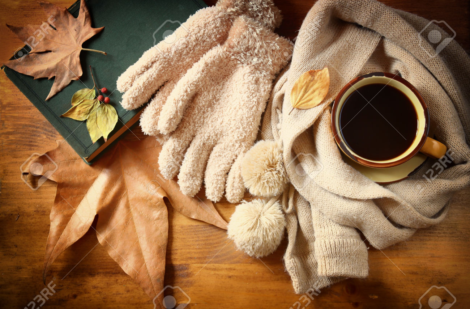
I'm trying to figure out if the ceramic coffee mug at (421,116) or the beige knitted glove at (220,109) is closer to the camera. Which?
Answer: The ceramic coffee mug
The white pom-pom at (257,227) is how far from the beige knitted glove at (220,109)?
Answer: 14.5 cm
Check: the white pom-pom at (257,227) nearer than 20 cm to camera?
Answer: No
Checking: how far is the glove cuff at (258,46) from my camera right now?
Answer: 36.9 cm
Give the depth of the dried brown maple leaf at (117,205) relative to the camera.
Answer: 39.2 cm
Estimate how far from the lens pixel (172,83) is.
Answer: 39.3 cm
